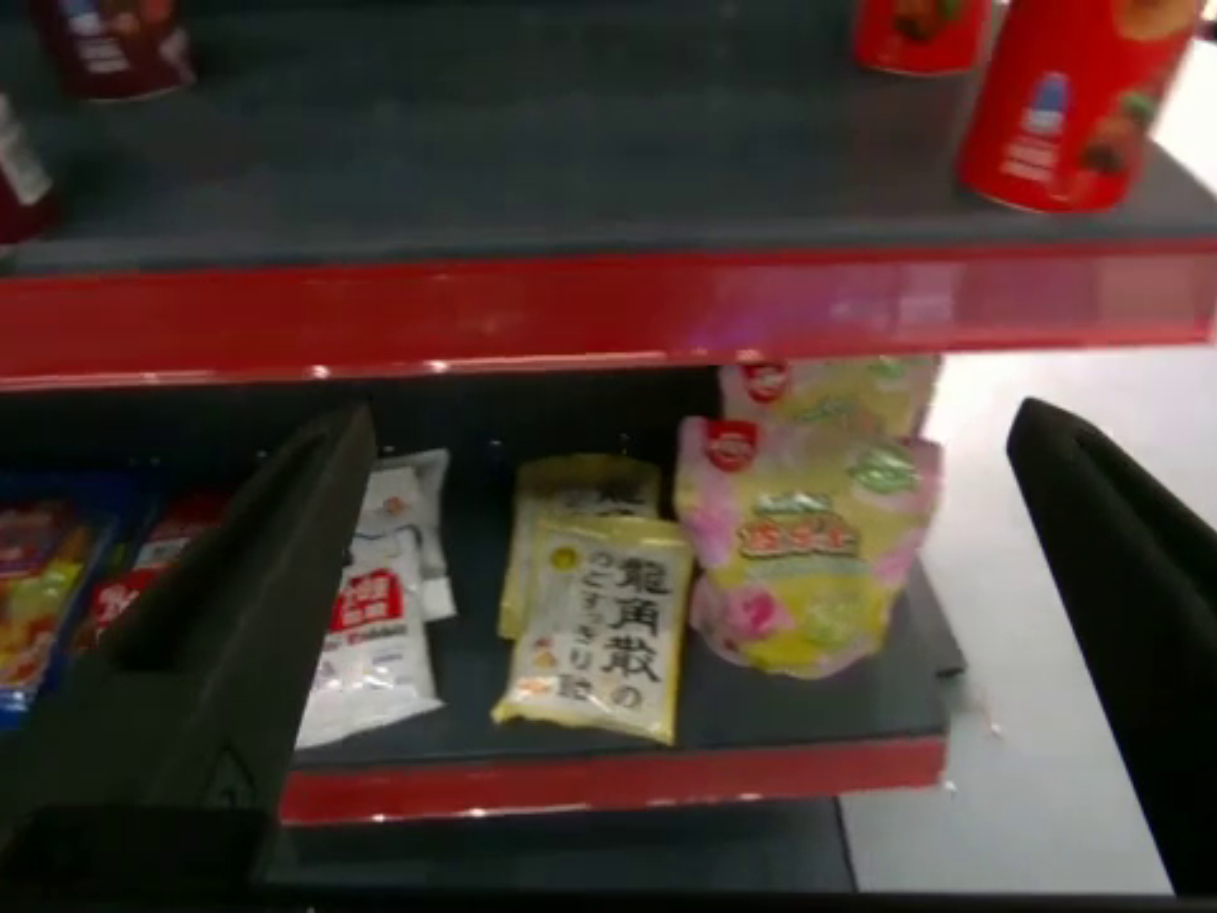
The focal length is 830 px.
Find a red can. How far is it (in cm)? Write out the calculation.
Pixel: (1083, 102)
Opposite edges: (990, 64), (1154, 119)
Size in pixels = √((1154 - 990)² + (119 - 64)²) = 173 px
Physical size ≈ 5.9 cm
Depth = focal length × physical size / size in pixels = 830 × 5.9 / 173 = 28.3 cm
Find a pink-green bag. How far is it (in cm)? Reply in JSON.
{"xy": [802, 549], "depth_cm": 58.2}
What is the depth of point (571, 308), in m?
0.30
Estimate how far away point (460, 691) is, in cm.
63.3
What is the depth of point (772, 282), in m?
0.30
